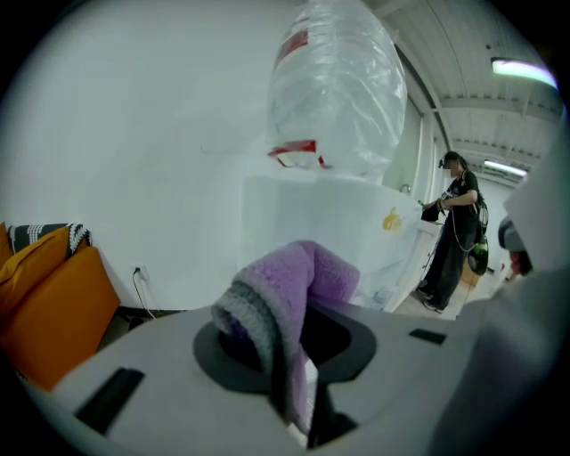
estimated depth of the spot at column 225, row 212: 54.3 centimetres
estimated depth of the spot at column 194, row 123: 38.3 centimetres
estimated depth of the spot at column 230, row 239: 58.7 centimetres
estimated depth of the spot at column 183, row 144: 39.6 centimetres
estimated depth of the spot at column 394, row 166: 114.8 centimetres
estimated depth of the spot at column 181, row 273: 54.0 centimetres
